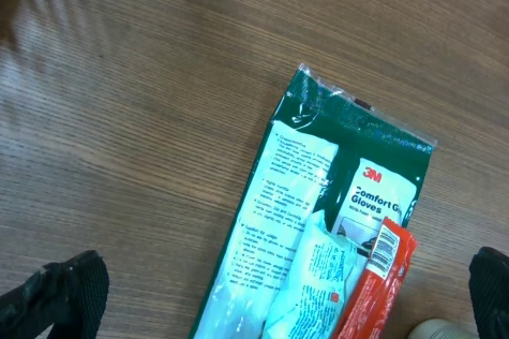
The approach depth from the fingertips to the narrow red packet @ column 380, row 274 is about 3.7 inches.
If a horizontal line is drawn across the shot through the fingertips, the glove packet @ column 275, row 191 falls above it.
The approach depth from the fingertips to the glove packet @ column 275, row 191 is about 5.2 inches.
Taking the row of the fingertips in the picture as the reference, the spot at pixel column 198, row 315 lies below it.
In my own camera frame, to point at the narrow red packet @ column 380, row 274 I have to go down.
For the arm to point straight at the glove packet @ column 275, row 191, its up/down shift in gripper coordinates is 2.4 inches down.
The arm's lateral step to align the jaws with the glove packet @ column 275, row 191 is 0.4 inches to the left.
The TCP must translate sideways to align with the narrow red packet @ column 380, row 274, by 2.3 inches to the right.
